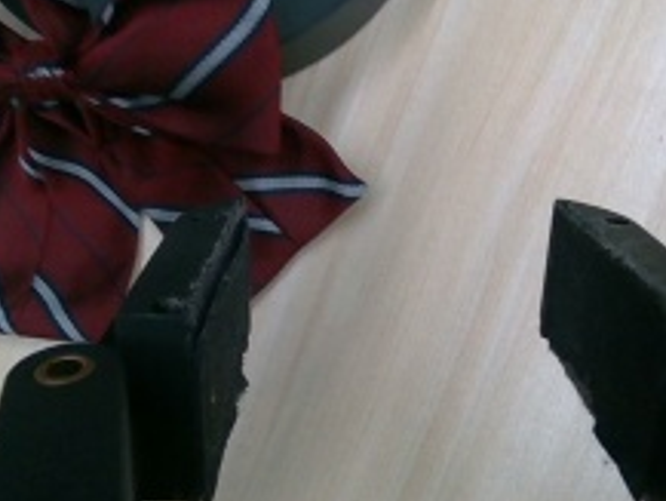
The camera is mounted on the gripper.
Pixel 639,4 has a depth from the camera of 203 millimeters.
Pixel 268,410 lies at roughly 214 millimeters from the camera.
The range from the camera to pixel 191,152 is 208 millimeters.
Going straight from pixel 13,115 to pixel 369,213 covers 112 millimeters.
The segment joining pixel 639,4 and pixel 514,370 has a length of 121 millimeters.
